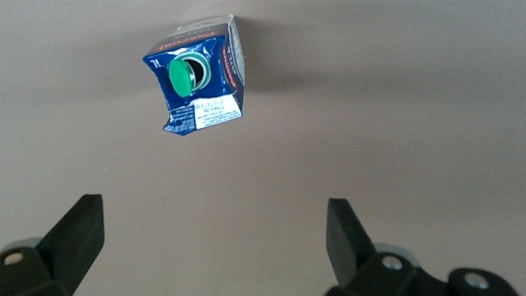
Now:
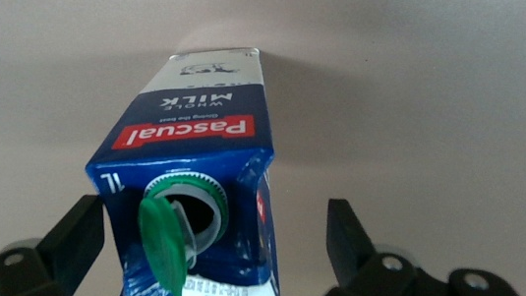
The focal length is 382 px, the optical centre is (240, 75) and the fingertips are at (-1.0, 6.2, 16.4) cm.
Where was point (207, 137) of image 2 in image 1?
[198, 40]
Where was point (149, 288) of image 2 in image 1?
[179, 108]
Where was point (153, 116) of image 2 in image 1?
[171, 41]
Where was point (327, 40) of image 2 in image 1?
[278, 4]
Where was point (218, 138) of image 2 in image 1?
[201, 38]
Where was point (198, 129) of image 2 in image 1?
[192, 38]
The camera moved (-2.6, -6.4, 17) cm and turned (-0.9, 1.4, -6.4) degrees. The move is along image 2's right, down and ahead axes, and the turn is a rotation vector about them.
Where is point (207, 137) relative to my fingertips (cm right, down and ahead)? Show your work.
In image 1: (198, 40)
Lens distortion: small
With the camera's turn undone = (198, 40) rotated by (0.9, -1.4, 6.4) degrees = (193, 29)
Shift in y = 29 − 137 = -108 px
Pixels from centre = 29 − 75 = -46 px
Depth = (focal length × move down − pixels from centre × move ahead) ÷ shift = (382 × (-6.4) − (-46) × 17) ÷ (-108) = (-2444.8 − (-782)) ÷ (-108) = -1662.8 ÷ (-108) = 15.4 cm
Right of the camera = (x − centre x) × depth ÷ focal length = (207 − 240) × 15.4 ÷ 382 = -1.3 cm
Down from the camera = (y − centre y) × depth ÷ focal length = (137 − 75) × 15.4 ÷ 382 = 2.5 cm
From the fingertips = (right, down, depth) − fingertips = (-1.3, 2.5, 15.4) − (-1.0, 6.2, 16.4) = (-0.3, -3.7, -1.0) cm
Would closing now pinch that exact spot? no
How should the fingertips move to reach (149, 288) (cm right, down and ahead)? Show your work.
In image 1: (179, 108)
Lens distortion: small
With the camera's turn undone = (179, 108) rotated by (0.9, -1.4, 6.4) degrees = (166, 95)
Shift in y = 95 − 288 = -193 px
Pixels from centre = 95 − 75 = 20 px
Depth = (focal length × move down − pixels from centre × move ahead) ÷ shift = (382 × (-6.4) − 20 × 17) ÷ (-193) = (-2444.8 − 340) ÷ (-193) = -2784.8 ÷ (-193) = 14.4 cm
Right of the camera = (x − centre x) × depth ÷ focal length = (149 − 240) × 14.4 ÷ 382 = -3.4 cm
Down from the camera = (y − centre y) × depth ÷ focal length = (288 − 75) × 14.4 ÷ 382 = 8.0 cm
From the fingertips = (right, down, depth) − fingertips = (-3.4, 8.0, 14.4) − (-1.0, 6.2, 16.4) = (-2.4, 1.8, -2.0) cm
Would closing now pinch that exact spot? maybe
